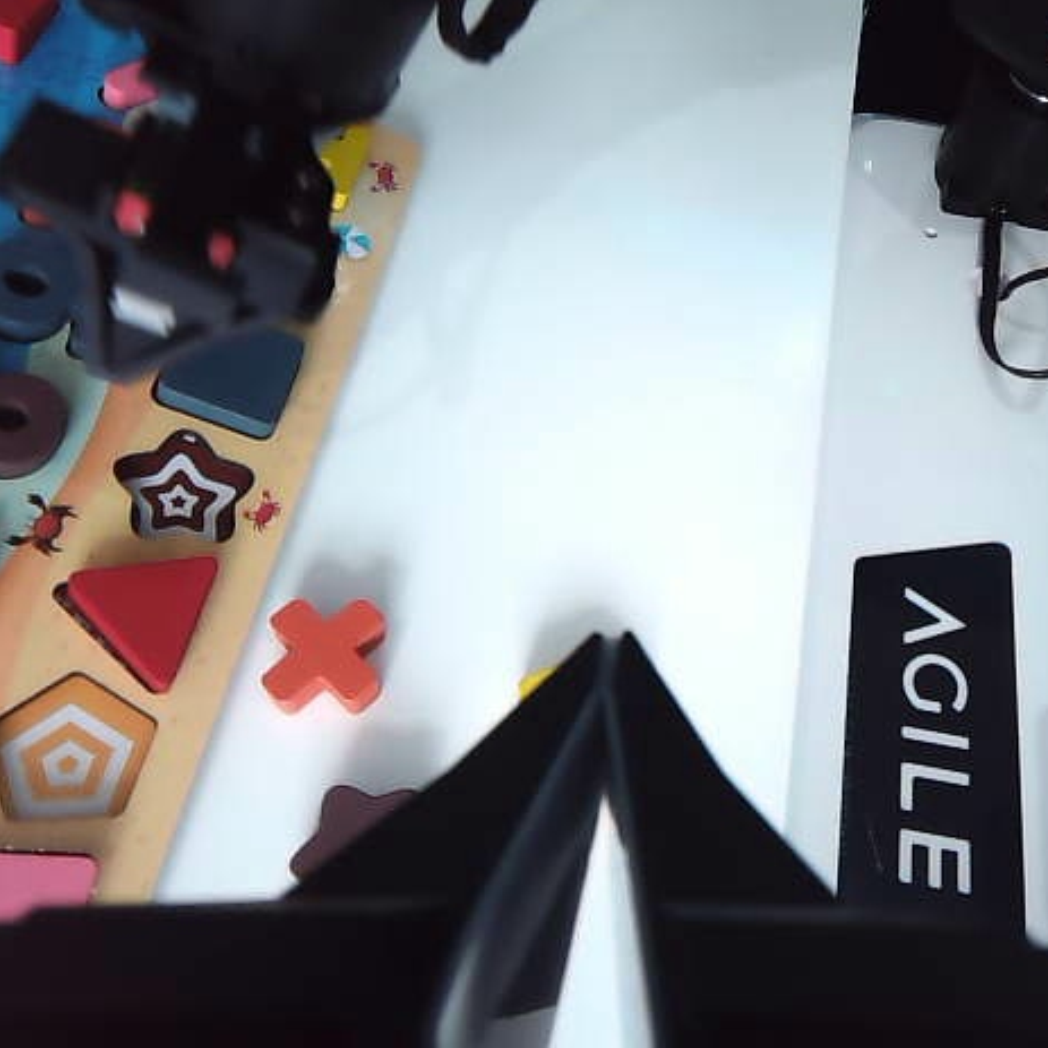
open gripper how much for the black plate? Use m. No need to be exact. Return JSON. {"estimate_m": 0.08}
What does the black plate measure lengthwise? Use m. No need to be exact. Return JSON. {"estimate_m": 0.17}
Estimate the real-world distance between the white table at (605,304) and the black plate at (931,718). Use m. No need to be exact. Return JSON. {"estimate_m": 0.25}
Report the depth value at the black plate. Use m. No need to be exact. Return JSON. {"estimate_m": 0.48}
